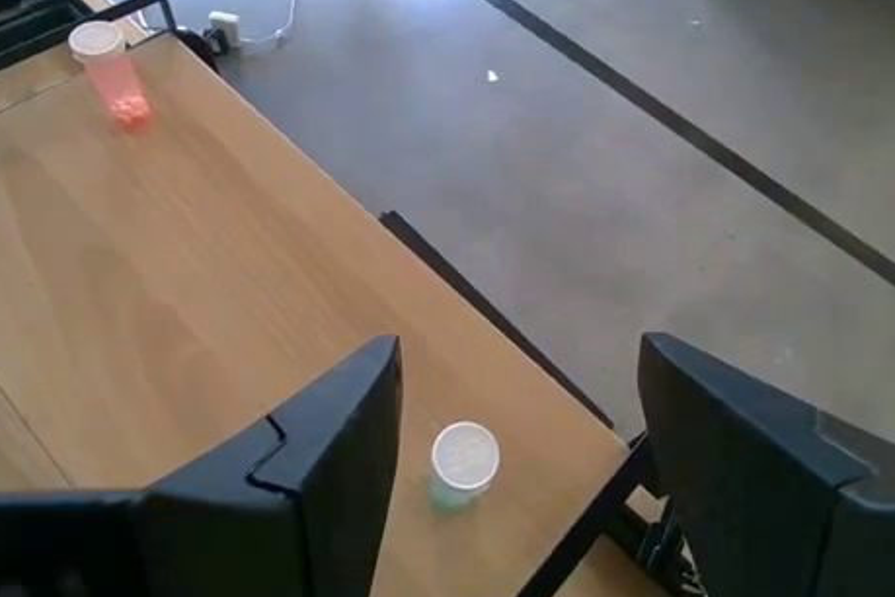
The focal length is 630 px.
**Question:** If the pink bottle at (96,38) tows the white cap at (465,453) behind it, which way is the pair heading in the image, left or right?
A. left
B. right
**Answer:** A

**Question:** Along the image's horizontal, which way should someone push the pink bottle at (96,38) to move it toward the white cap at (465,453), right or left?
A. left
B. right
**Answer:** B

